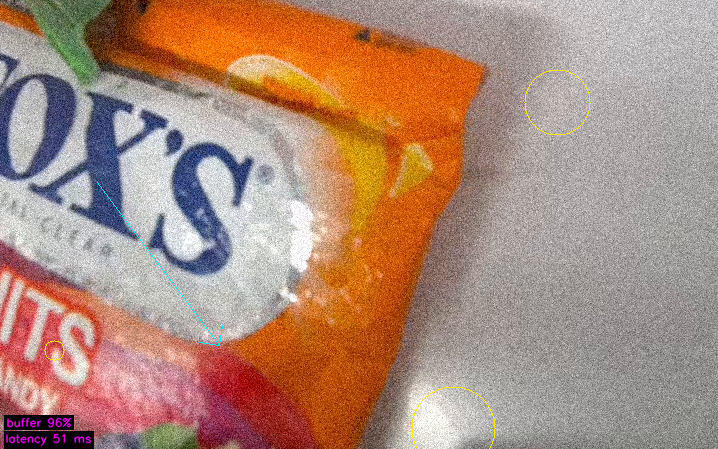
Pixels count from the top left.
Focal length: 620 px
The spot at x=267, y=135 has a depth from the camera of 88 mm.
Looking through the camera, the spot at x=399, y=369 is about 104 mm away.
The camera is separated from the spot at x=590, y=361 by 91 mm.
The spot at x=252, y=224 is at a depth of 88 mm.
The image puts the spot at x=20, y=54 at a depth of 106 mm.
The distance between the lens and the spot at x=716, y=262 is 82 mm.
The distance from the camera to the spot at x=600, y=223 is 87 mm.
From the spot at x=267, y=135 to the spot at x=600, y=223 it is 47 mm.
